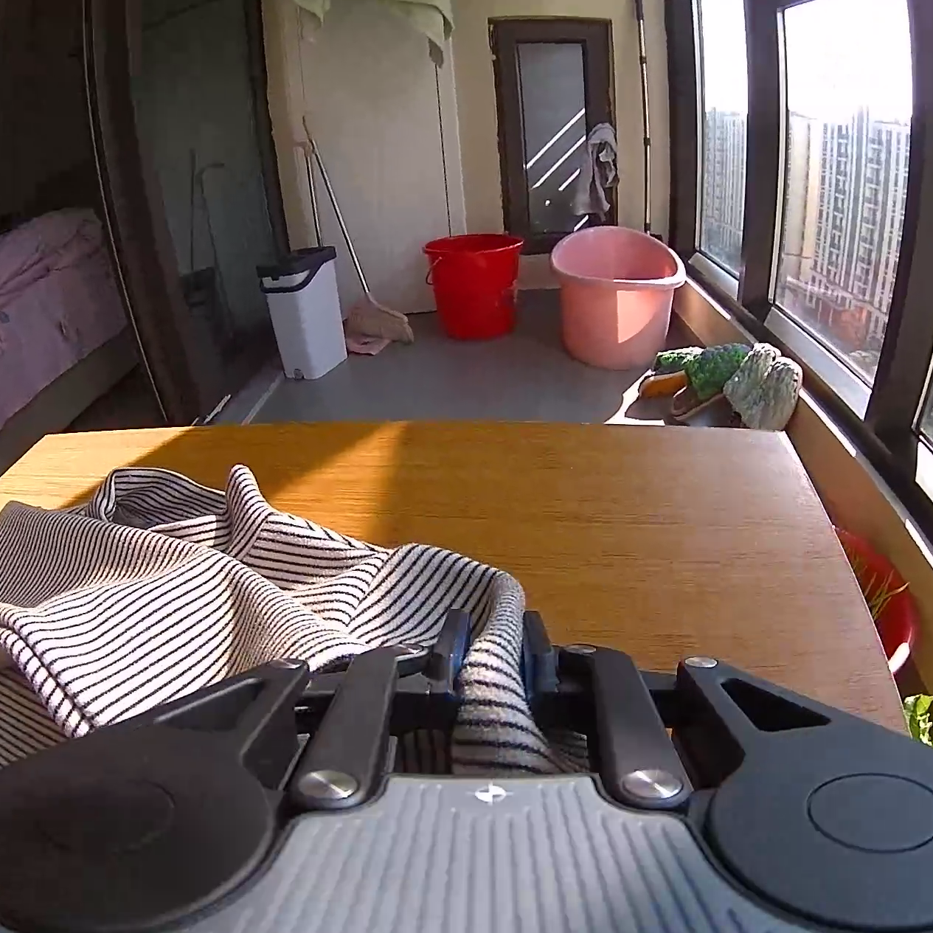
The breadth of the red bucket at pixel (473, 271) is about 0.27 m.
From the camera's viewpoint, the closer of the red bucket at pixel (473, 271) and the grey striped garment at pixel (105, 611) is the grey striped garment.
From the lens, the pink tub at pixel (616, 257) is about 1.70 m away.
